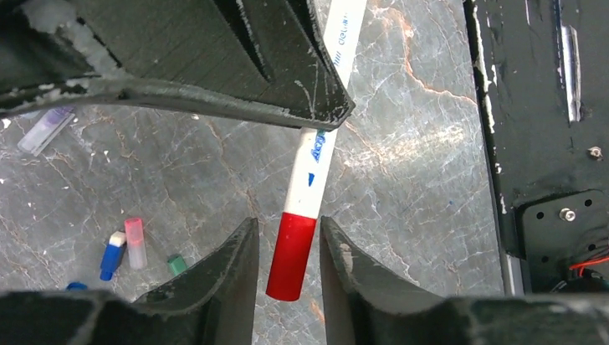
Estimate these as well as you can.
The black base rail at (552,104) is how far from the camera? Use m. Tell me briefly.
Roughly 0.286 m from the viewpoint.
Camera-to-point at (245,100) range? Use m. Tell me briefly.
Approximately 0.097 m.
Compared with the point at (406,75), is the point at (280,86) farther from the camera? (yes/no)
No
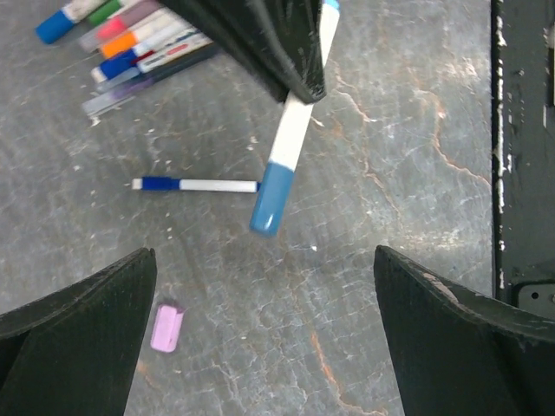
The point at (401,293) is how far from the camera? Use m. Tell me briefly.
Roughly 0.118 m from the viewpoint.
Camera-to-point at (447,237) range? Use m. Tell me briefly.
Approximately 0.339 m.
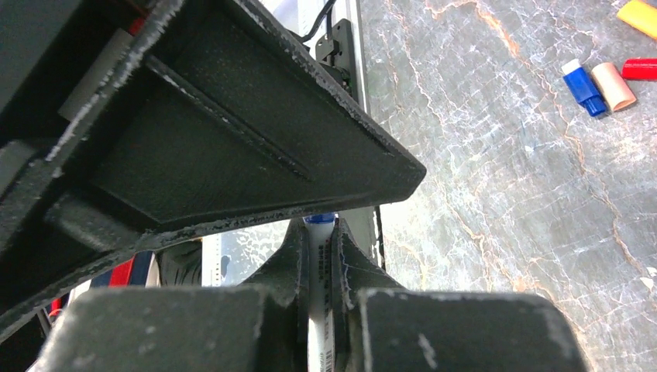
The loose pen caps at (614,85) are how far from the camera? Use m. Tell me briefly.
Roughly 0.212 m from the viewpoint.
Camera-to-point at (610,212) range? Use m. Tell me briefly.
Approximately 0.215 m.
